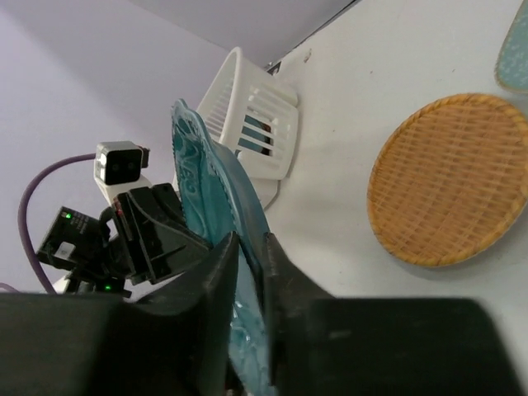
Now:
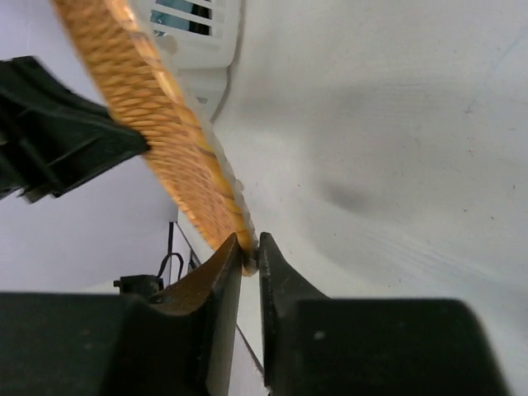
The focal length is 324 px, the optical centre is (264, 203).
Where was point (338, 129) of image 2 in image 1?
[375, 236]
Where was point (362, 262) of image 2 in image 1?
hidden
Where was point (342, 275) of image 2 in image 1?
hidden
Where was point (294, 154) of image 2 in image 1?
[338, 250]
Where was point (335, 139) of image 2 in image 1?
[372, 242]
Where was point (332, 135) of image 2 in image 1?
[370, 239]
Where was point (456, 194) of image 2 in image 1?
[455, 282]
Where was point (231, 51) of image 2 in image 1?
[285, 169]
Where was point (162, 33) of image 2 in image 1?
[242, 152]
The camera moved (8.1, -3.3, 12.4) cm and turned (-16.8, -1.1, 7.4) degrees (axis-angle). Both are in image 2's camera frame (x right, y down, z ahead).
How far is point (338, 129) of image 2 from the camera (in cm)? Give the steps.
Match in image 1: (375, 236)
Lens distortion: small
With the camera's turn undone = (375, 236) rotated by (16.8, 1.1, -7.4) degrees = (381, 125)
Disparity in x = 381 - 338 = 43 px
Pixels from centre = 381 - 264 = 117 px
Depth = (focal length · move right - pixels from centre · move ahead) / disparity = (324 · 8.1 - 117 · 12.4) / 43 = (2624.4 - 1450.8) / 43 = 1173.6 / 43 = 27.3 cm
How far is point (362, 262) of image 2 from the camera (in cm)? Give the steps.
Match in image 1: hidden, so can't triangulate
Estimated depth ≈ 23.6 cm
